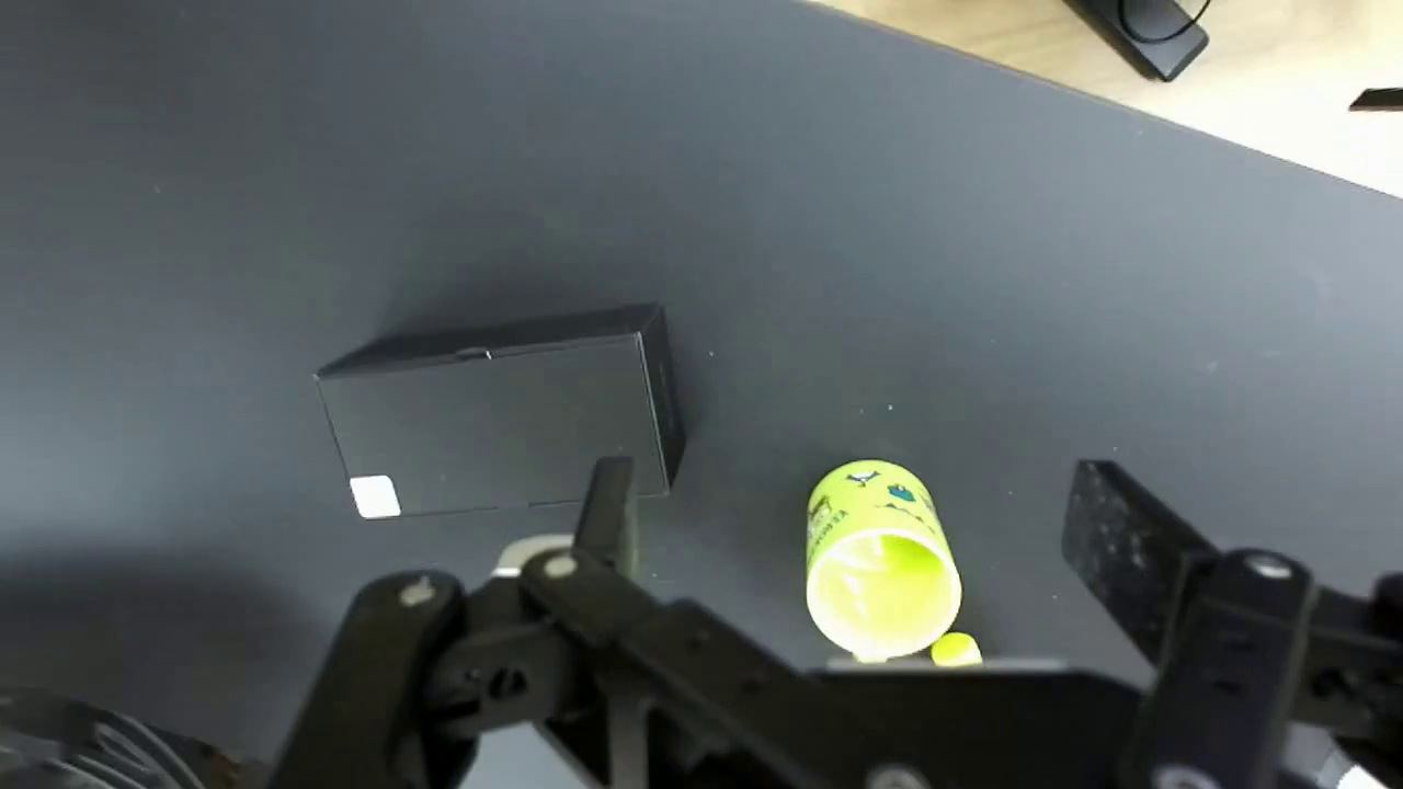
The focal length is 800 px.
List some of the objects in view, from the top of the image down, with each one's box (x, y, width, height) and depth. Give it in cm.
- black box: [317, 305, 368, 213], 47.3 cm
- yellow-green mug: [807, 460, 155, 202], 51.6 cm

